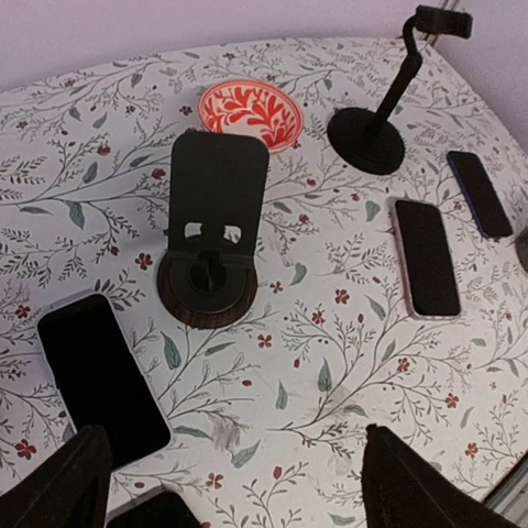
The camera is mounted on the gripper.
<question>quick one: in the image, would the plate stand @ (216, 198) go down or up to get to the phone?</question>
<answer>down</answer>
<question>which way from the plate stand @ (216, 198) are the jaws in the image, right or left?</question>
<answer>right</answer>
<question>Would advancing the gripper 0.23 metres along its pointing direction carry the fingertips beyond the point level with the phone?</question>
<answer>yes</answer>
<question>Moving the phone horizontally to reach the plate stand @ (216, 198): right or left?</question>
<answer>right</answer>
